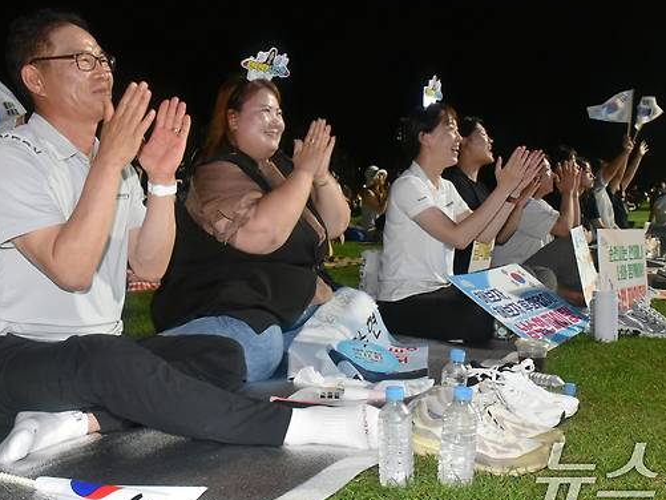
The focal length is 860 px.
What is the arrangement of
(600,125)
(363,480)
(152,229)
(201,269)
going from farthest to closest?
(600,125) > (201,269) > (152,229) > (363,480)

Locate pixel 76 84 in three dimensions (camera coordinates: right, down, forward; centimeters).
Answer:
(-92, -60, 312)

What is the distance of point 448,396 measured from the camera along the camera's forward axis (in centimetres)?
327

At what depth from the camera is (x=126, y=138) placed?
284 centimetres

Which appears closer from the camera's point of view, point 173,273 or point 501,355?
point 173,273

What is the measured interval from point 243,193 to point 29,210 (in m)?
1.20

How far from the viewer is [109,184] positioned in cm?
283

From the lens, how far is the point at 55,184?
3040 mm

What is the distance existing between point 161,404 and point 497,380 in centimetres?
143

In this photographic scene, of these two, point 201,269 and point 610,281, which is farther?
point 610,281

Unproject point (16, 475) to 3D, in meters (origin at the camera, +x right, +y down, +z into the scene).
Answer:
(-1.02, 0.73, 2.81)

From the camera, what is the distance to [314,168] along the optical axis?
3834mm

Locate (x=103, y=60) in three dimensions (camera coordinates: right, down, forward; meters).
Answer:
(-0.84, -0.69, 3.16)

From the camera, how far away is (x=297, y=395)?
370 centimetres

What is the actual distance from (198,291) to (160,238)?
740 mm

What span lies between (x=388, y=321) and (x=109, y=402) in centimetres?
280

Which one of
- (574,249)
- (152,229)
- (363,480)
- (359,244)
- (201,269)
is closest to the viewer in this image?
(363,480)

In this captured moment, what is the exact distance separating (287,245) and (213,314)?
19.7 inches

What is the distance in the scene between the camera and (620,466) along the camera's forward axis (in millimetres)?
2892

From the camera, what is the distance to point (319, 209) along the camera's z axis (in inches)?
181

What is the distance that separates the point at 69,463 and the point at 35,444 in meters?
0.15

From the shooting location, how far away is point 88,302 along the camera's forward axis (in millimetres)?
3212

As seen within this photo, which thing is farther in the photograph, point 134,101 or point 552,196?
point 552,196
